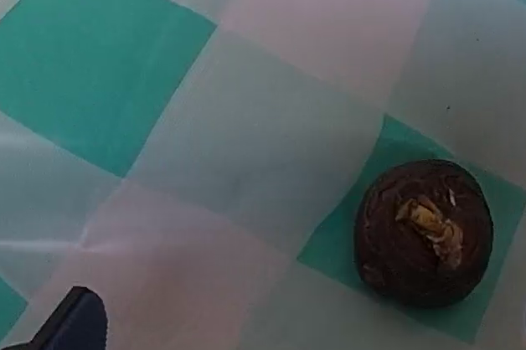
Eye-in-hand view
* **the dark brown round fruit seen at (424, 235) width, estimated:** 3.8 cm.
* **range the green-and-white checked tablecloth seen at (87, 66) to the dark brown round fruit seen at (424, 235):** 10.2 cm.
